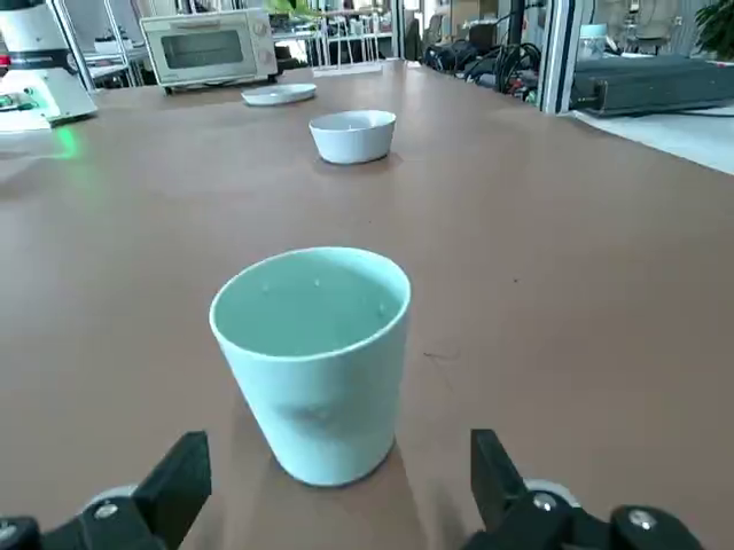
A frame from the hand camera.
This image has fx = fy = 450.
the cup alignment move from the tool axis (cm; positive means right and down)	[-0.8, -3.0]
